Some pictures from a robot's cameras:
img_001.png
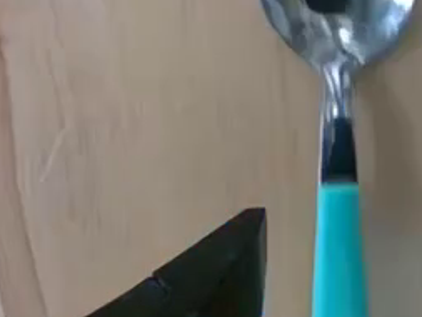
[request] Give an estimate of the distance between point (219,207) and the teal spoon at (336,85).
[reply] 4.6 centimeters
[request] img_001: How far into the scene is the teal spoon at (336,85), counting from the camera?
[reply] 13.1 centimeters
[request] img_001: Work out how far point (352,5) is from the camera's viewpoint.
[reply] 12.4 centimeters
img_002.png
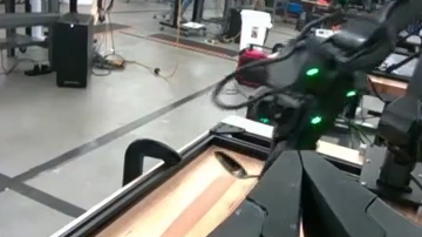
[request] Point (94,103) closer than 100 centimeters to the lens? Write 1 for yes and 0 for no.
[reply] 0
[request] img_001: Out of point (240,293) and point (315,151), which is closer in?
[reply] point (240,293)
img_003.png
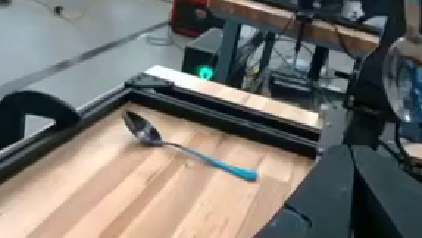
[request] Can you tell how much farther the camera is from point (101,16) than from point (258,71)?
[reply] 140.2 centimeters
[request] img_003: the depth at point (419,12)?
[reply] 27.2 centimeters
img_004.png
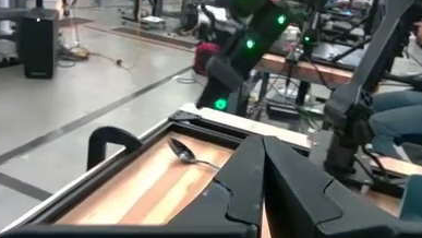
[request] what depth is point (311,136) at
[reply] 84.0 centimeters
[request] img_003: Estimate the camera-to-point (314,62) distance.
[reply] 283.4 centimeters
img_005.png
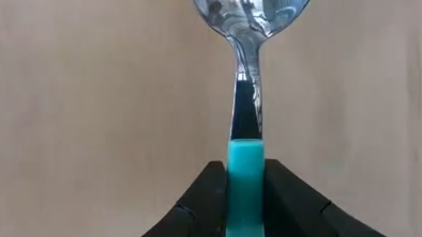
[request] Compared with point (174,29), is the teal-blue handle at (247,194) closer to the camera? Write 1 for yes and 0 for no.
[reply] 1
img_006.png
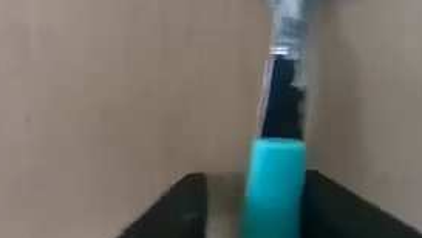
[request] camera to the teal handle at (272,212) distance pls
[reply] 9.4 centimeters
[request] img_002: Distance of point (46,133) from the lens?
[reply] 270.9 centimeters
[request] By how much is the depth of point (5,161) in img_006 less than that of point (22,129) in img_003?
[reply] 55.4 centimeters
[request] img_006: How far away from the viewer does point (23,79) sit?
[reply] 10.1 centimeters
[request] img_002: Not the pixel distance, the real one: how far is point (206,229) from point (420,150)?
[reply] 38.7 centimeters
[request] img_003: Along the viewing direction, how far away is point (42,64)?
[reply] 311.5 centimeters
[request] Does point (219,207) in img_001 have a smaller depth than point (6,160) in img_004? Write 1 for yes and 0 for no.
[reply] 1
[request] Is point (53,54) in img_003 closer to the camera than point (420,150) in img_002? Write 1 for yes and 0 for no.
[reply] 0
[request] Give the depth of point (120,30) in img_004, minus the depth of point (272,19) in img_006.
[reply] 538.1 centimeters
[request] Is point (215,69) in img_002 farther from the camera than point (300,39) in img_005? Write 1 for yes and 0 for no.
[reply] 1
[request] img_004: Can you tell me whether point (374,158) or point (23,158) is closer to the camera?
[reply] point (374,158)
